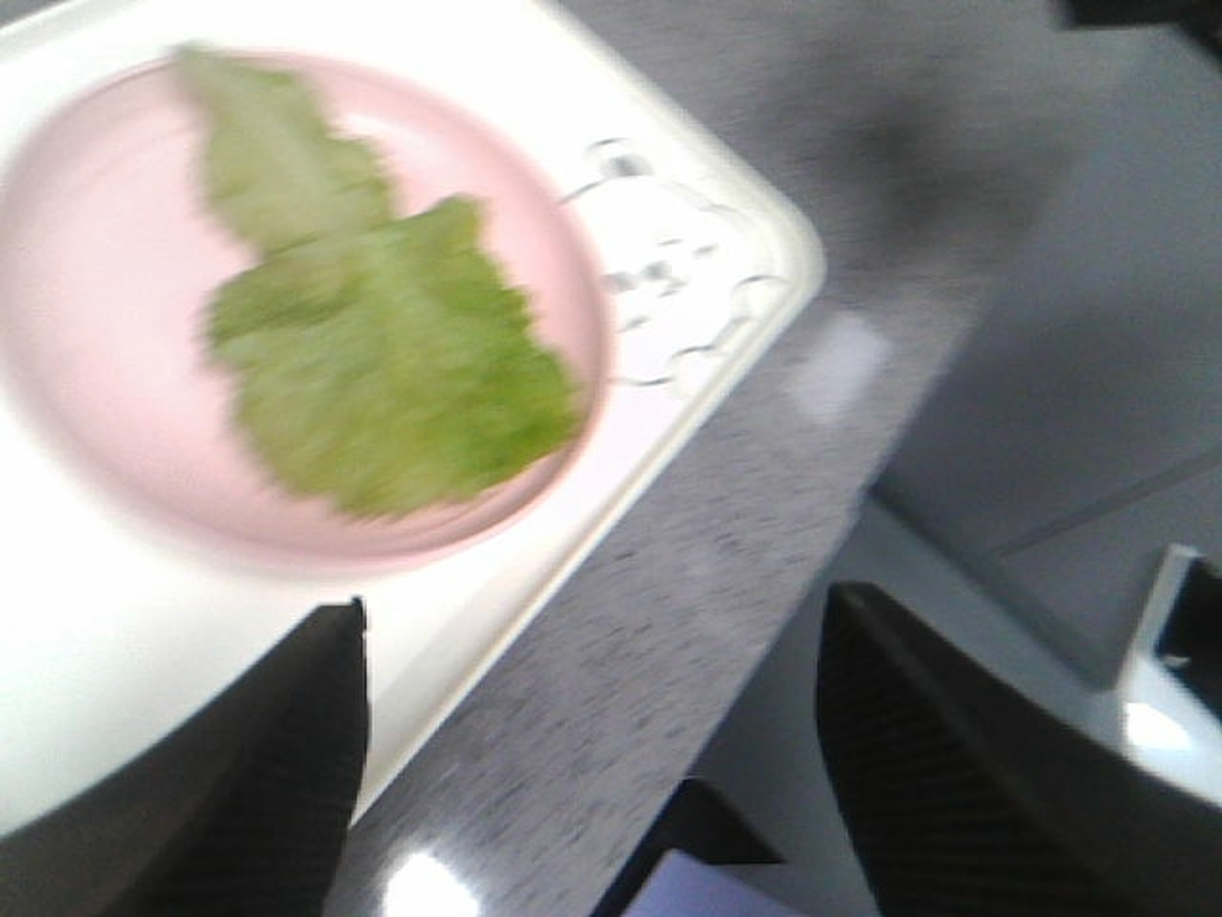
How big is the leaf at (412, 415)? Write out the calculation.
True size: about 8.3 cm
Edges: (343, 277), (454, 499)
Apparent size = sqrt((454 - 343)^2 + (499 - 277)^2) = 248 px
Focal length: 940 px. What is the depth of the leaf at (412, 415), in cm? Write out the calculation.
Distance = focal length * true size / apparent size = 940 * 8.3 / 248 = 31.5 cm
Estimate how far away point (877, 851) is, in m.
0.101
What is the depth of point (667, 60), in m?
0.472
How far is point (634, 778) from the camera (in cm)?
30.6
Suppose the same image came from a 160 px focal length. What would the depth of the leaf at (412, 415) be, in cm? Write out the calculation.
Distance = focal length * true size / apparent size = 160 * 8.3 / 248 = 5.4 cm
